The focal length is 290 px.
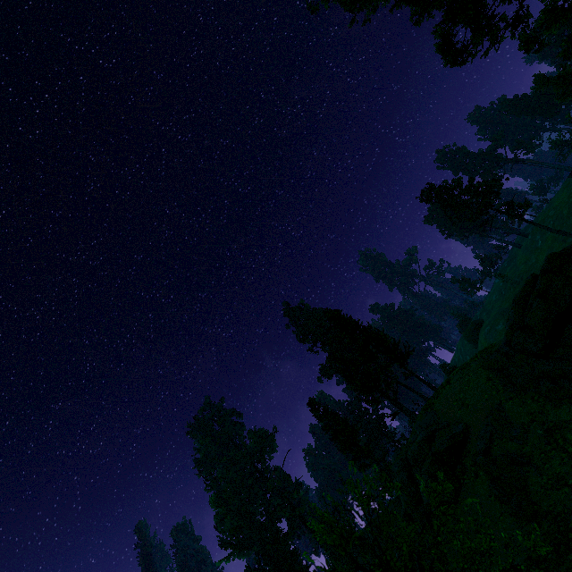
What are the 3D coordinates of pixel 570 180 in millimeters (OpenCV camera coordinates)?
(55426, -20622, 55688)

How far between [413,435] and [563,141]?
8404 centimetres

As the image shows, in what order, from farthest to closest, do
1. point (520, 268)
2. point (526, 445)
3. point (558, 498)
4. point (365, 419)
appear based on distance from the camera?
point (365, 419), point (520, 268), point (526, 445), point (558, 498)

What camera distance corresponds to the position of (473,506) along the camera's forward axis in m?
20.6

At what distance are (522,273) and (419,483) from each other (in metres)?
53.7

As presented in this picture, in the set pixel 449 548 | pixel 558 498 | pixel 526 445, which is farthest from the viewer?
pixel 449 548

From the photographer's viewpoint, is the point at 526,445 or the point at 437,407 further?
the point at 437,407

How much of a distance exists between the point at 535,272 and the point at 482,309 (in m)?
18.8

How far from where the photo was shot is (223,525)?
71.8m

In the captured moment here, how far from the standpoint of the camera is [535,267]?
54.8 meters

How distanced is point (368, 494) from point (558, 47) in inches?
4494

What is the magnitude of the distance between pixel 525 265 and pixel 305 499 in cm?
6792

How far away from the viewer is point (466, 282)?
79312 mm

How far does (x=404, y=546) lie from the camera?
862 cm

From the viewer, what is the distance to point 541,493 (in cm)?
1644

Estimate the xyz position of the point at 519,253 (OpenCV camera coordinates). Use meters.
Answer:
(55.11, -7.69, 67.44)

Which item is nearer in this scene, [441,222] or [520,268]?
[520,268]

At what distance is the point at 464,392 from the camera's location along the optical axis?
2391cm

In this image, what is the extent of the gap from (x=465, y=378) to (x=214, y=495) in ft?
204

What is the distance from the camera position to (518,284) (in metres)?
58.6

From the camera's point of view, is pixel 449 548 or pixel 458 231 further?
pixel 458 231

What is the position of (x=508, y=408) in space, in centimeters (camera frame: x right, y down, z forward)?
(1573, 870, 2025)

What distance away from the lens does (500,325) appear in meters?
56.0
